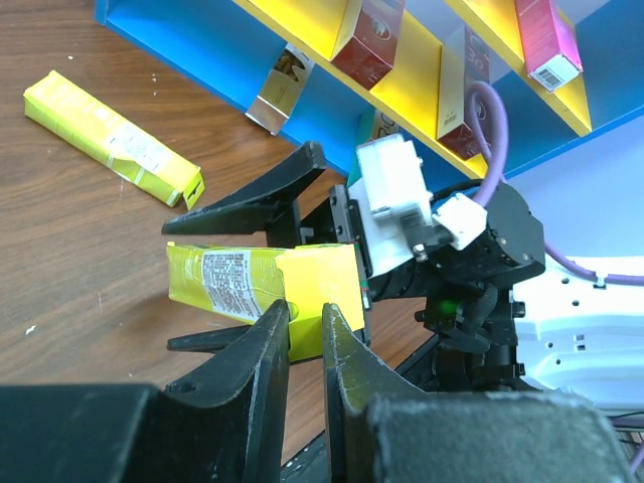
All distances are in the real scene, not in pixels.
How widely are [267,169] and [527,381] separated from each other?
15.31 inches

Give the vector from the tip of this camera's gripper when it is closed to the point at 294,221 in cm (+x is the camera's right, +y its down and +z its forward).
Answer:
(-1.5, -4.0, 12.3)

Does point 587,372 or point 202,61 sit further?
point 202,61

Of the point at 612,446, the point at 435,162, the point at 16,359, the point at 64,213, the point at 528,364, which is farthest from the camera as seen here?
the point at 435,162

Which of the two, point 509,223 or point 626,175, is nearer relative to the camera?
point 509,223

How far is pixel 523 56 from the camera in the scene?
1.237 ft

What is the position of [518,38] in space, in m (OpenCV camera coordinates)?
(0.190, -0.205, 0.386)

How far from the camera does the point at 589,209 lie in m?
0.61

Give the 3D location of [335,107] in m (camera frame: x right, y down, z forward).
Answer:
(0.011, -0.211, 0.601)

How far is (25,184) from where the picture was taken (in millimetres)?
352

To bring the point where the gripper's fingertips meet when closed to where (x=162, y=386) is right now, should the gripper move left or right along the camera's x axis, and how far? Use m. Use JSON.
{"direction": "left", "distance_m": 0.147}

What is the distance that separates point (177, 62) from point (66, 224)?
0.24m

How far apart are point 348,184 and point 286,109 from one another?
137 millimetres

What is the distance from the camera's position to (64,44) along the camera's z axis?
0.41 m

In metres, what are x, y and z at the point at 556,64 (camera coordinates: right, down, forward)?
(0.209, -0.164, 0.354)

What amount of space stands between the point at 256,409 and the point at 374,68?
1.353ft

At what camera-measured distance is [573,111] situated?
410mm

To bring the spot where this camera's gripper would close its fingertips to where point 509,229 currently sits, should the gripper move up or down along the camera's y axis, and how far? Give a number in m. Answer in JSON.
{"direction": "up", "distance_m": 0.033}

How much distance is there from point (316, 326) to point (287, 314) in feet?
0.05

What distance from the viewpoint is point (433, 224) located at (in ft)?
0.64

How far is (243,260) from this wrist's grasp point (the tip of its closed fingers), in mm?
42

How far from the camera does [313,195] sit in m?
0.54

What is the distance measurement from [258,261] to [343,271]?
36 mm

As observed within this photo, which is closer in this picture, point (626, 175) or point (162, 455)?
point (162, 455)

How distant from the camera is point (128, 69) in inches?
17.38

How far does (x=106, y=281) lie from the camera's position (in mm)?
365

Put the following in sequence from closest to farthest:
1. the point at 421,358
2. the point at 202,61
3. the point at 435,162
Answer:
the point at 202,61 → the point at 421,358 → the point at 435,162
